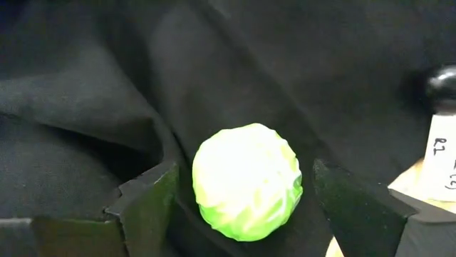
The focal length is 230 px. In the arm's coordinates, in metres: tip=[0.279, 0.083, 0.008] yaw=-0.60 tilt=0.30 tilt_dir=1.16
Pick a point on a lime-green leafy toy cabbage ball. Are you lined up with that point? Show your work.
Lime-green leafy toy cabbage ball: pixel (247, 175)
Where the gripper would land: (250, 170)
Gap right in the picture ≈ -0.002 m
Gap up in the picture ≈ 0.003 m
Picture right, in the arm's axes = (cos(yaw), sin(yaw)) = (cos(-0.60), sin(-0.60)) = (0.825, -0.565)
Picture up, in the arm's axes = (-sin(yaw), cos(yaw)) = (0.565, 0.825)
Move = gap right × picture right + gap up × picture up = -0.002 × (0.825, -0.565) + 0.003 × (0.565, 0.825) = (0.000, 0.004) m
Goal = tip + move = (0.279, 0.083) + (0.000, 0.004) = (0.279, 0.087) m
Distance to move = √(0.000² + 0.004²) = 0.004 m
Lined up (within 0.02 m)? 0.004 < 0.02, so yes
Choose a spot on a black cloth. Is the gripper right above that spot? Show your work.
Black cloth: pixel (303, 67)
Where the gripper would land: (250, 170)
Gap right in the picture ≈ 0.026 m
Gap up in the picture ≈ 0.051 m
Picture right, in the arm's axes = (cos(yaw), sin(yaw)) = (cos(-0.60), sin(-0.60)) = (0.825, -0.565)
Picture up, in the arm's axes = (-sin(yaw), cos(yaw)) = (0.565, 0.825)
Move = gap right × picture right + gap up × picture up = 0.026 × (0.825, -0.565) + 0.051 × (0.565, 0.825) = (0.050, 0.027) m
Goal = tip + move = (0.279, 0.083) + (0.050, 0.027) = (0.329, 0.110) m
Distance to move = √(0.050² + 0.027²) = 0.057 m
Lined up (within 0.02 m)? 0.057 ≥ 0.02, so no
